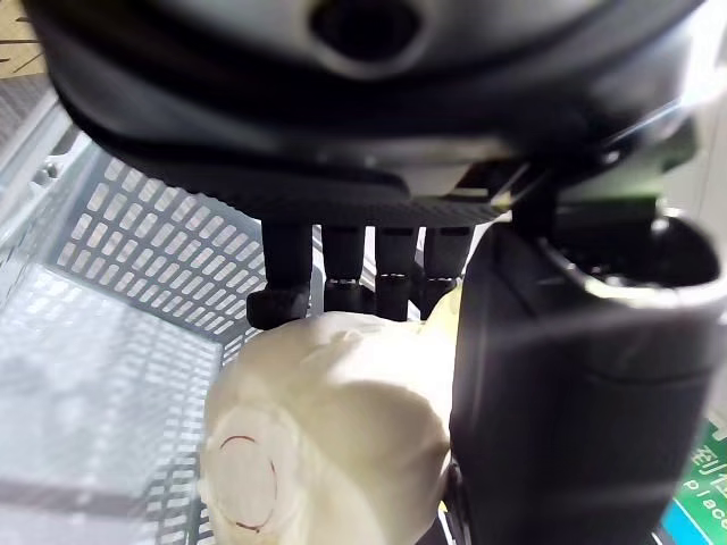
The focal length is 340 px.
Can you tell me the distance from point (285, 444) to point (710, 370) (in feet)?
0.27

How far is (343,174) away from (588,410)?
5.1 centimetres

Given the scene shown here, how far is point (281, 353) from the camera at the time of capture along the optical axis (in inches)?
3.80

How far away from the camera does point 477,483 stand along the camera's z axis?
0.07 meters

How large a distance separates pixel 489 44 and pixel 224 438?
0.10 m

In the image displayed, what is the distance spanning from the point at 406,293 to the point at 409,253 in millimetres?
17

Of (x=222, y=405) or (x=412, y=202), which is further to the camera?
(x=222, y=405)

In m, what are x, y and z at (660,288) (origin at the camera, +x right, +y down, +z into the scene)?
(0.036, 0.000, 0.043)

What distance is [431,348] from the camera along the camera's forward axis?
0.332ft

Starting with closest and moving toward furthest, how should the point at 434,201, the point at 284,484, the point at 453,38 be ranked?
1. the point at 453,38
2. the point at 434,201
3. the point at 284,484

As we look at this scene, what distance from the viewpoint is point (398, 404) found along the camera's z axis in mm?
83

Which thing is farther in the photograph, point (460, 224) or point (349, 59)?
point (460, 224)

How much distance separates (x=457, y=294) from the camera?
0.398 ft

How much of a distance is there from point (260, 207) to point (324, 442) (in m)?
0.06

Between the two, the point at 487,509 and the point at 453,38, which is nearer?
the point at 453,38

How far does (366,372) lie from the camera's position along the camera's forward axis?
8.7 cm

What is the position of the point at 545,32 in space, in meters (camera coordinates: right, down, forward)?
(0.019, -0.029, 0.038)

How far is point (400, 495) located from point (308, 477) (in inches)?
0.86

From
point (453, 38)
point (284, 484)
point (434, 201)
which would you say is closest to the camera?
point (453, 38)

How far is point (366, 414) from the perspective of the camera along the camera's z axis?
82mm

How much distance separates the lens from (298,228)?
11.5 centimetres

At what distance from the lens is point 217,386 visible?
0.330 ft

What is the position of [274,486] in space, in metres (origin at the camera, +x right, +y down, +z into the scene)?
(-0.025, 0.047, 0.082)
